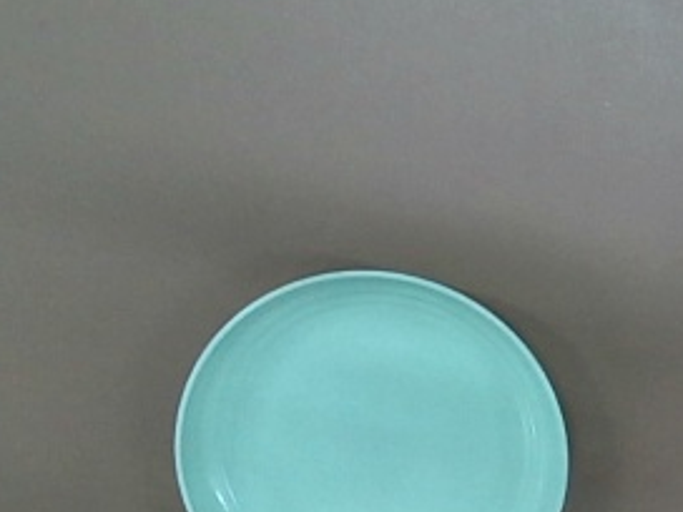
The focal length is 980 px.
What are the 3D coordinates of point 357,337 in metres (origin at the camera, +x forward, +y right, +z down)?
(0.497, 0.009, 0.042)

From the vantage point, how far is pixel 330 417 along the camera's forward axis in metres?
0.508

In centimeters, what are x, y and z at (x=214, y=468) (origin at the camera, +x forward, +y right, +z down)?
(51.6, -6.4, 11.0)

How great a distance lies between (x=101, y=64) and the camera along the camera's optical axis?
503mm

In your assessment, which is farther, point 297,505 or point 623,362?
point 297,505

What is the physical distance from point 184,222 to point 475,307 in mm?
153

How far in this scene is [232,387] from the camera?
1.665ft

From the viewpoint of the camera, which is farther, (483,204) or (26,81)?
(26,81)

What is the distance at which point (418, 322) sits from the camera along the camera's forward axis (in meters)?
0.490

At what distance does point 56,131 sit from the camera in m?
0.513

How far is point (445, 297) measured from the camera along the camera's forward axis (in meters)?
0.473

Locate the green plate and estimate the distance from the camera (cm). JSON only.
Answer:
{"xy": [372, 453], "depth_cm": 50.8}

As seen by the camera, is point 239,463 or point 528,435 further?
point 239,463

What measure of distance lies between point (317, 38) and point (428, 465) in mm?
220

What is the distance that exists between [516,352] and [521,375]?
0.54 inches

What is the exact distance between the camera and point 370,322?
1.622ft

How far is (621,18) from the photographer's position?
0.453 meters

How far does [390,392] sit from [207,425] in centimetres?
9.4
